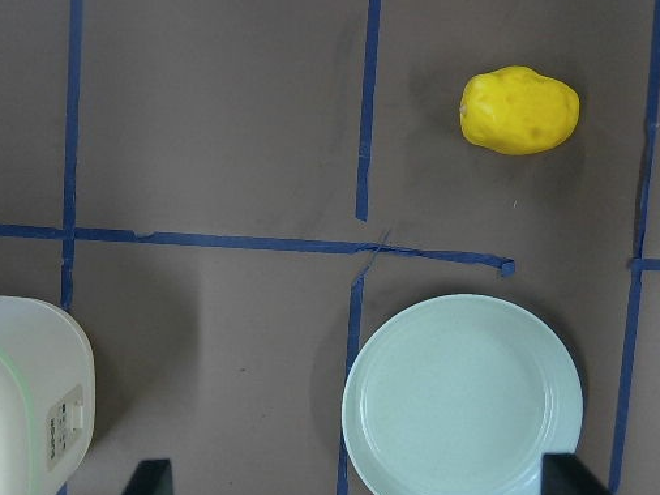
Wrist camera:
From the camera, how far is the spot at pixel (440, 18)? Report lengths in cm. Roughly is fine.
50
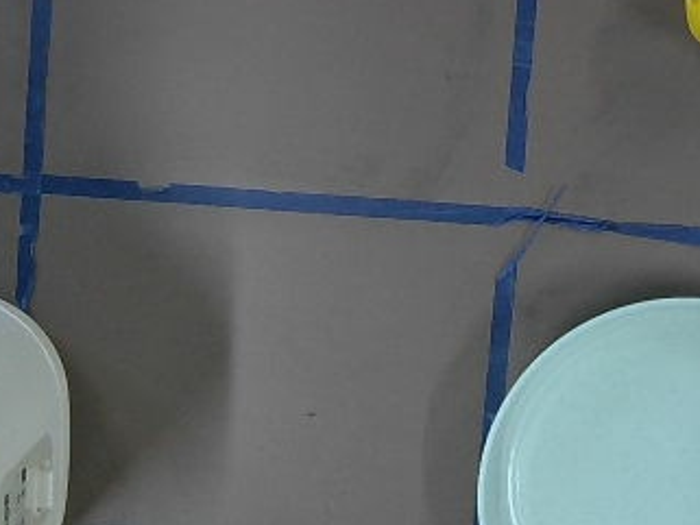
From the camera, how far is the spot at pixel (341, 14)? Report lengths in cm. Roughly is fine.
50
